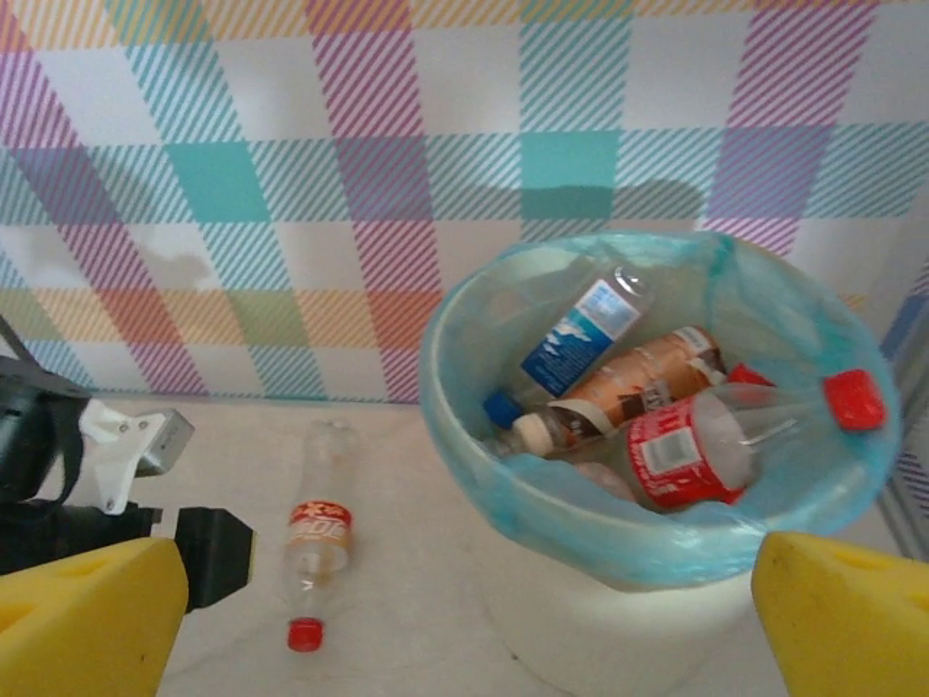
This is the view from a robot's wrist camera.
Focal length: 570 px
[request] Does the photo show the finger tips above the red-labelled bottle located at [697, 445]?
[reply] No.
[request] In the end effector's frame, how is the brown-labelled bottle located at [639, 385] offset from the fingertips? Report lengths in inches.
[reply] It's 5.1 inches to the right, 5.3 inches down and 11.6 inches forward.
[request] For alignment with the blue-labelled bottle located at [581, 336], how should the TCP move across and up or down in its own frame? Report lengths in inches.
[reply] To line the gripper up with the blue-labelled bottle located at [581, 336] in its own frame, it should move 3.5 inches to the right and 4.2 inches down.
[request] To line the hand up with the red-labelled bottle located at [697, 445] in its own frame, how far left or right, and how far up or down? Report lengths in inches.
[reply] In the gripper frame, pointing the fingers straight at the red-labelled bottle located at [697, 445] calls for a shift of 5.3 inches to the right and 4.7 inches down.
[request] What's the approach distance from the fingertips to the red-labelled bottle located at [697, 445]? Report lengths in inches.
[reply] Around 7.8 inches to go.
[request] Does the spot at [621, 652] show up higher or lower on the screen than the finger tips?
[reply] In the frame, the spot at [621, 652] appears lower than the finger tips.
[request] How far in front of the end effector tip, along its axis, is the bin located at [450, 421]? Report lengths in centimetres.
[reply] Roughly 19.9 centimetres.
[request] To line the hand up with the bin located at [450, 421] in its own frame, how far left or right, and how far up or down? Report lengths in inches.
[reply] To line the gripper up with the bin located at [450, 421] in its own frame, it should move 0.3 inches to the left and 4.1 inches down.
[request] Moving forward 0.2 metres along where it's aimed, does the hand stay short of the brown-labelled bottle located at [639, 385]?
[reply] Yes.
